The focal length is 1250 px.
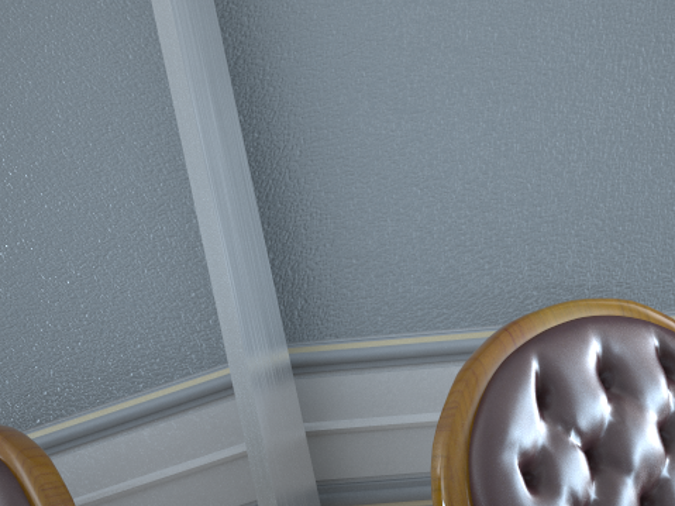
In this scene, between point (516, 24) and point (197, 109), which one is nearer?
point (197, 109)

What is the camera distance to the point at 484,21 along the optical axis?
67.3 inches

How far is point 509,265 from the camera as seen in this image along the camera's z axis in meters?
1.72

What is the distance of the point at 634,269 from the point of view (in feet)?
5.58

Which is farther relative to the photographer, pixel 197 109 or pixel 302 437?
pixel 302 437

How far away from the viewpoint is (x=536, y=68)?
170 cm

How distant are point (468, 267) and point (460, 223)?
2.4 inches

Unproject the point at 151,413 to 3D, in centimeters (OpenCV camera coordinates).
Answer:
(-16, 14, 112)

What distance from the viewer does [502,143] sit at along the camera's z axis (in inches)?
67.5

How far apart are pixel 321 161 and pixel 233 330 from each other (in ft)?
1.22

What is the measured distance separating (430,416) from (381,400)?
72 mm

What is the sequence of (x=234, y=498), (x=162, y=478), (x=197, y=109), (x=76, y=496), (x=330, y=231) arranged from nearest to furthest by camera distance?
(x=76, y=496) < (x=162, y=478) < (x=234, y=498) < (x=197, y=109) < (x=330, y=231)

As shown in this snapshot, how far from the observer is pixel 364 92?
1.74 metres

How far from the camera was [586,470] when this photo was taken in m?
1.41

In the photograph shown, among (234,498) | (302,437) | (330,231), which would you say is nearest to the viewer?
(234,498)

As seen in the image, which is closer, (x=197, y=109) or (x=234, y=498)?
(x=234, y=498)

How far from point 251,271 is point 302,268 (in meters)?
0.21

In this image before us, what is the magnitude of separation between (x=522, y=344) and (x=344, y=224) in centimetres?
39

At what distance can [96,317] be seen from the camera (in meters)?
1.03

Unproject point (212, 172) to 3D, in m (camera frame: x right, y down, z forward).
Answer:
(-0.15, -0.09, 1.48)

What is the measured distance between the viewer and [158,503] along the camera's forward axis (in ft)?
3.59

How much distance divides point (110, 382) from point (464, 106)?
2.72 feet

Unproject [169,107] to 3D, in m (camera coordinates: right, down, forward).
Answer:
(-0.18, -0.16, 1.40)
